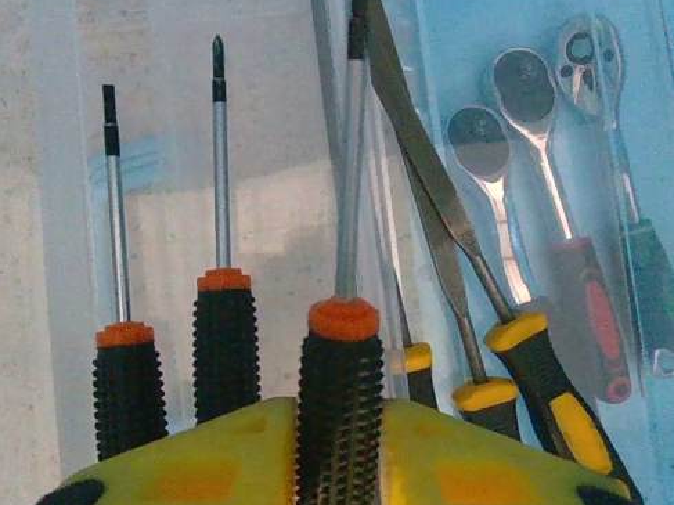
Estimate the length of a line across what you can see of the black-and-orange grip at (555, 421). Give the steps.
Actual span ≈ 1.5 cm
Opposite edges: (535, 432), (587, 405)
Apparent span = √((587 - 535)² + (432 - 405)²) = 59 px
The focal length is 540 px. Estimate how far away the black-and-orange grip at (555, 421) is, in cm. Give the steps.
Distance = focal length · actual span / apparent span = 540 · 1.5 / 59 = 13.7 cm
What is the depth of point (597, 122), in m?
0.24
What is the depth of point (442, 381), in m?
0.14
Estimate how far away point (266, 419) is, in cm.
8.0
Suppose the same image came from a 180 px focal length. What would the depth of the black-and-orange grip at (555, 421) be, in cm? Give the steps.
Distance = focal length · actual span / apparent span = 180 · 1.5 / 59 = 4.6 cm
